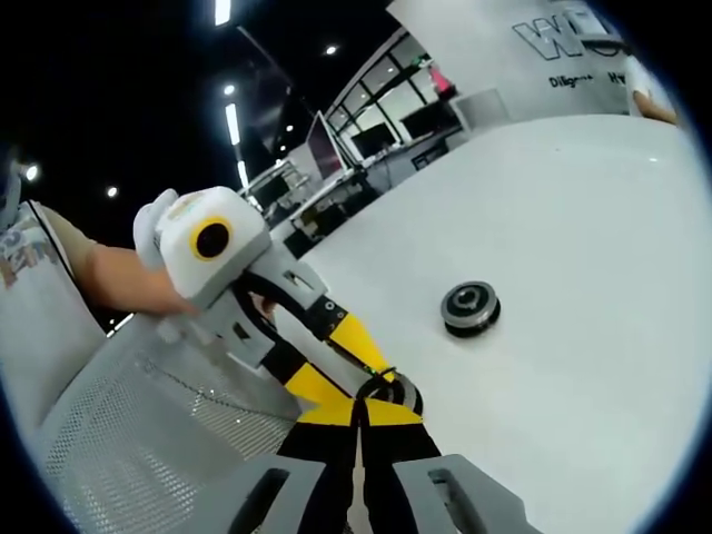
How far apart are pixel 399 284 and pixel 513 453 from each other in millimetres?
200

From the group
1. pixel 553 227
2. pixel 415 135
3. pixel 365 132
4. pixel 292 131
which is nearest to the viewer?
pixel 553 227

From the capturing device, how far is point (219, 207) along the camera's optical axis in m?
0.12

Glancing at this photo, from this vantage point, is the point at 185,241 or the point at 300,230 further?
the point at 300,230

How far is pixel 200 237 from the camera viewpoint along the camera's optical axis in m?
0.12

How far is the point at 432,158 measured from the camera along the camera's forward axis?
6.212 ft

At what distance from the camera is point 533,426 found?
78 millimetres

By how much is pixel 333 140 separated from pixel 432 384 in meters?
0.76

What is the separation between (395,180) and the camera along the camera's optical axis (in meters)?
2.14

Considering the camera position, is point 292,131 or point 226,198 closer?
point 226,198

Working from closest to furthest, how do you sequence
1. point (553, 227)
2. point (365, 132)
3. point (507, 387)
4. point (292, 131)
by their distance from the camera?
point (507, 387), point (553, 227), point (365, 132), point (292, 131)

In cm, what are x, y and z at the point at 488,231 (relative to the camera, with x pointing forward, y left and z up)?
(23.3, -14.7, 5.7)

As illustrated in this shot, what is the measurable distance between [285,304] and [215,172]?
4.45 meters

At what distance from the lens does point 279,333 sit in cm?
32.5

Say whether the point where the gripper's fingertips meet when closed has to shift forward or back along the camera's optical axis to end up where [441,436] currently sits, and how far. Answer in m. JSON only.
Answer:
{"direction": "back", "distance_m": 0.020}

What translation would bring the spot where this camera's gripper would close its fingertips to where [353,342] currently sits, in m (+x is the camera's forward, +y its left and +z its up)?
(0.012, 0.007, 0.026)

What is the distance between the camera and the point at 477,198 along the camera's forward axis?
0.32m

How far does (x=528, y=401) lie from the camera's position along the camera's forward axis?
0.296 feet

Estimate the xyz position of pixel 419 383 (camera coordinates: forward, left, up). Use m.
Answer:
(0.144, -0.041, -0.067)

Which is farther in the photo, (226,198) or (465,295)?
(465,295)

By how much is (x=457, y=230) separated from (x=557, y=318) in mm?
184

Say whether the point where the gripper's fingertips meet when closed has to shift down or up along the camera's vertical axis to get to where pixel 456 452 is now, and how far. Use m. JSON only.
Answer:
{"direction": "down", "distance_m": 0.028}

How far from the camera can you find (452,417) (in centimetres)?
11.2

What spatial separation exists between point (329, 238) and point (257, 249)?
0.45 metres

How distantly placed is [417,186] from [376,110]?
3.85 metres

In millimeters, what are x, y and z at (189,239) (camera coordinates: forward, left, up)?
(111, 99, 25)

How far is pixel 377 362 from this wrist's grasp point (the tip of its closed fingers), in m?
0.02
